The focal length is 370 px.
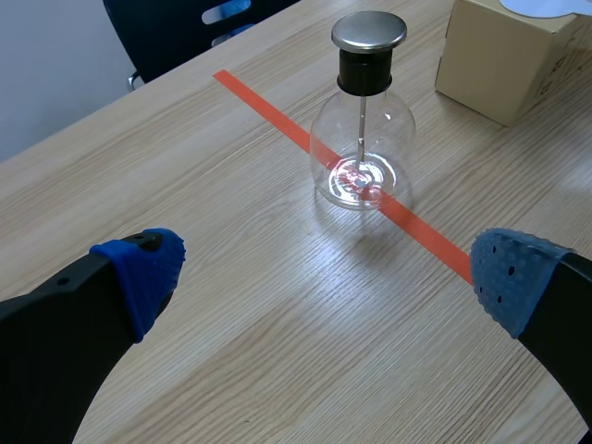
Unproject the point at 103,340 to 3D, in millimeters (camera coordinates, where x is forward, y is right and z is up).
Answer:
(79, -43, -25)

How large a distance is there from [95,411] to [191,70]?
1.329ft

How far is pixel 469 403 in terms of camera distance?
0.24 metres

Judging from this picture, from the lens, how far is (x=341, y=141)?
0.28 meters

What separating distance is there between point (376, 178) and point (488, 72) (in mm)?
167

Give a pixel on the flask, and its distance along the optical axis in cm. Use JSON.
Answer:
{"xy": [363, 157], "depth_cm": 28.8}

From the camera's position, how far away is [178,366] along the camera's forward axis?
0.28 m

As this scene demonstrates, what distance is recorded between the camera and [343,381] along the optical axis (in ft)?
0.86

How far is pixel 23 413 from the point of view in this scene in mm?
61

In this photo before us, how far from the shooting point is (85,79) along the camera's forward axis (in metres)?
0.78

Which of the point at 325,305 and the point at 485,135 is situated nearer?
the point at 325,305

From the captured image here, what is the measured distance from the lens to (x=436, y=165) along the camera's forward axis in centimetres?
34.8

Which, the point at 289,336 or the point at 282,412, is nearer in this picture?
the point at 282,412

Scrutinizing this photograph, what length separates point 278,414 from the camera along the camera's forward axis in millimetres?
257

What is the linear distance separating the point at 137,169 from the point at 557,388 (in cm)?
42.2

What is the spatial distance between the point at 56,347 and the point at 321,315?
236mm

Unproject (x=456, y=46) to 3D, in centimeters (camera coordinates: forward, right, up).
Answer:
(35.7, 15.5, 18.0)
